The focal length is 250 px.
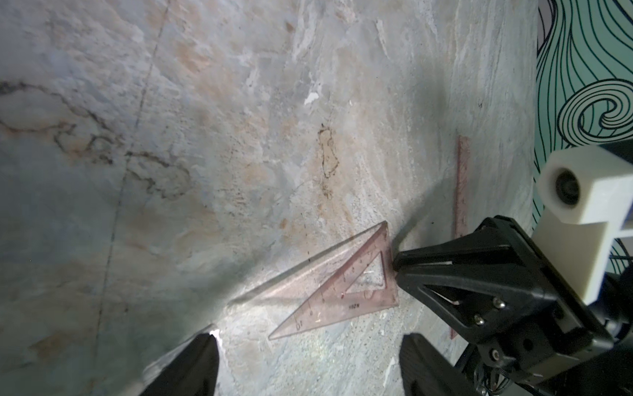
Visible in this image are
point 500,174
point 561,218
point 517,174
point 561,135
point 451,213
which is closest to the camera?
point 561,218

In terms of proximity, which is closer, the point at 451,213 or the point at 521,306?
the point at 521,306

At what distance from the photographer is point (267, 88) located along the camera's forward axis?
0.396 feet

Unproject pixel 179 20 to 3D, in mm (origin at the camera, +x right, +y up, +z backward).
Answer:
(-53, 64, -96)

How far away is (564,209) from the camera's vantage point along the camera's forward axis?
148 millimetres

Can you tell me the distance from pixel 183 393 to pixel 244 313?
4.9 centimetres

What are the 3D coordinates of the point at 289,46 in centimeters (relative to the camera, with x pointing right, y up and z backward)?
(-1.4, 7.2, -12.8)

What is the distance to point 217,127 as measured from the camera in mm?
106

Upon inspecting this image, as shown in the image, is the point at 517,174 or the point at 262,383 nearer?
the point at 262,383

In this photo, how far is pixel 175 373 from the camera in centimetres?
7.0

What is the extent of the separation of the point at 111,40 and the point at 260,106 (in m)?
0.056

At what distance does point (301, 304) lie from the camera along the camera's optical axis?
140 millimetres

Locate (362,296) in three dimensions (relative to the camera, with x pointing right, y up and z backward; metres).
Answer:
(0.032, -0.066, -0.174)

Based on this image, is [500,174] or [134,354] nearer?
[134,354]

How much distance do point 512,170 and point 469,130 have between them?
0.181m

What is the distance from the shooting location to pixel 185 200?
0.325ft

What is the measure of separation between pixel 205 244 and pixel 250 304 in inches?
1.45

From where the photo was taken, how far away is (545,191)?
0.160 metres

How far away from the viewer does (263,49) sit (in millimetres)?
119

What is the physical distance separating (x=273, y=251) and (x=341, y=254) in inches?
1.99

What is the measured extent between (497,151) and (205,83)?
0.380 metres

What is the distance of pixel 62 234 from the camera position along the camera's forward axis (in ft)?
0.250

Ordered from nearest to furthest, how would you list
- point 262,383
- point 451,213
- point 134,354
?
1. point 134,354
2. point 262,383
3. point 451,213
